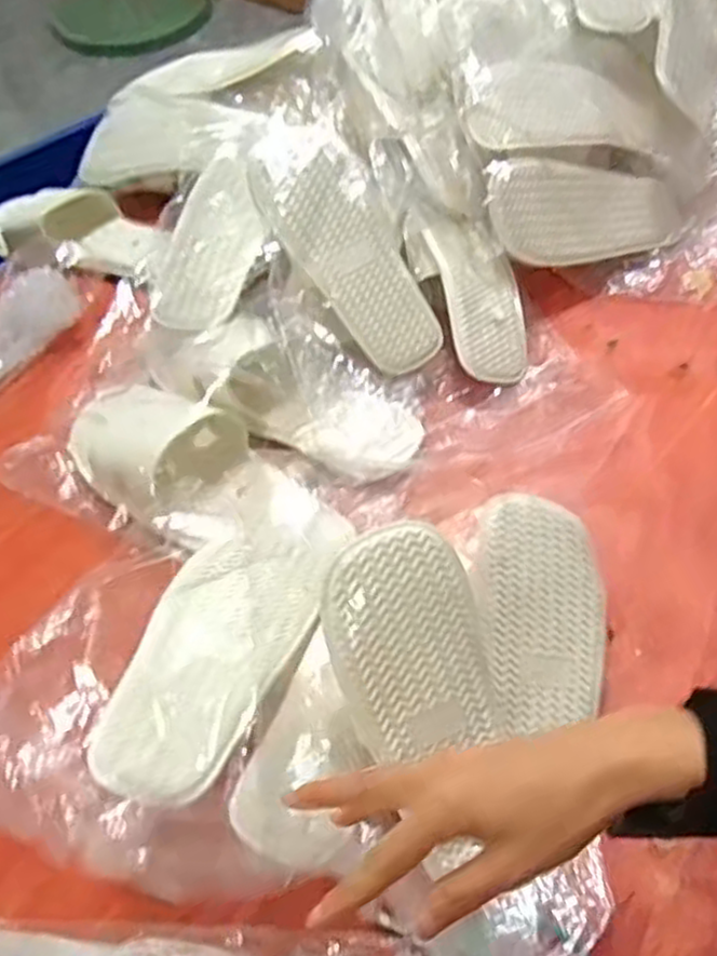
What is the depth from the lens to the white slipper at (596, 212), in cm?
78.4
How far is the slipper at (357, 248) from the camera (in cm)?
71.1
